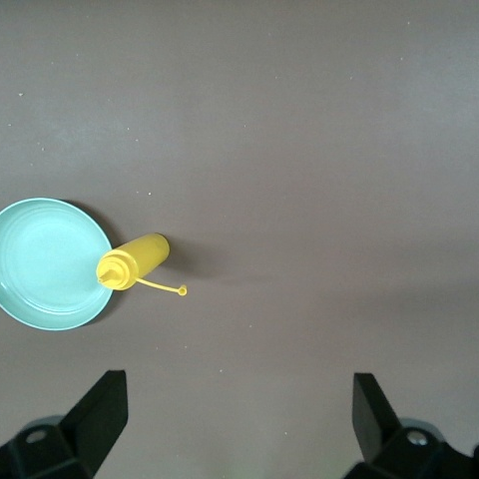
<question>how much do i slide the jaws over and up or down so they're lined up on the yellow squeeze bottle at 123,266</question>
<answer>Left: 147 mm; up: 1 mm</answer>
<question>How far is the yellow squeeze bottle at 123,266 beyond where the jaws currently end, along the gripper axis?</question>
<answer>~263 mm</answer>
